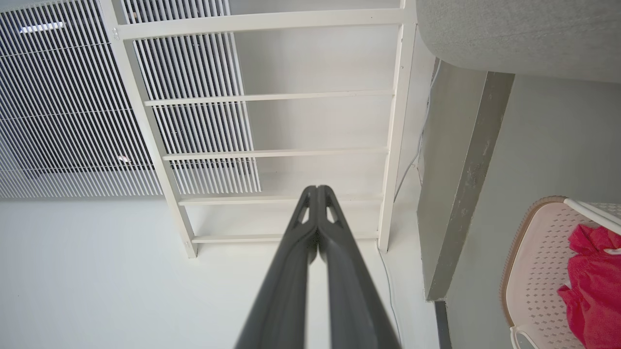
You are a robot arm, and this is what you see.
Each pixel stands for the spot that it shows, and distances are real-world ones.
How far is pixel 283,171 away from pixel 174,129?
roughly 19.2 inches

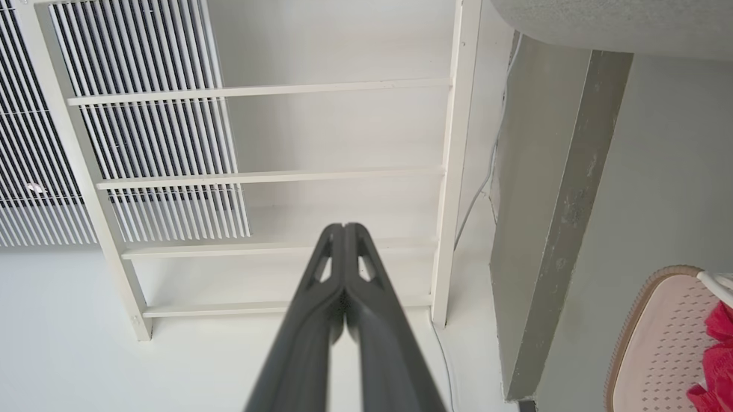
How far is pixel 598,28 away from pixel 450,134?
roughly 20.8 inches

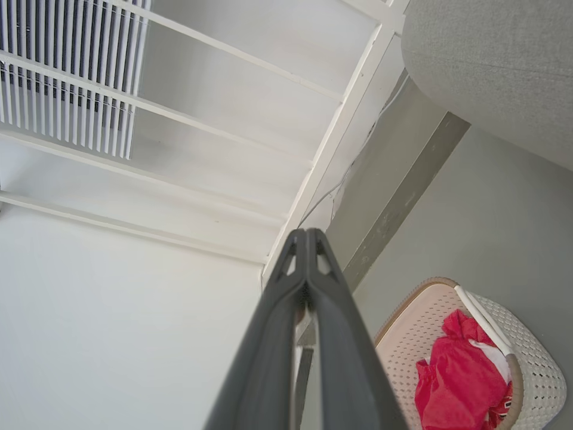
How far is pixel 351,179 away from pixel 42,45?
roughly 35.3 inches

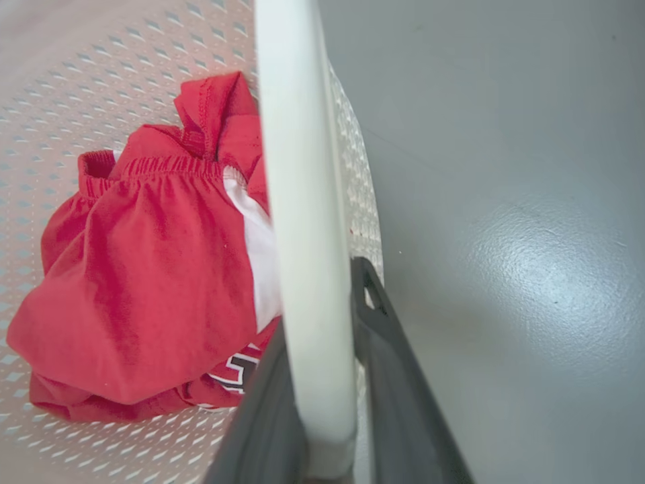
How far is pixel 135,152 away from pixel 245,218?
roughly 3.2 inches

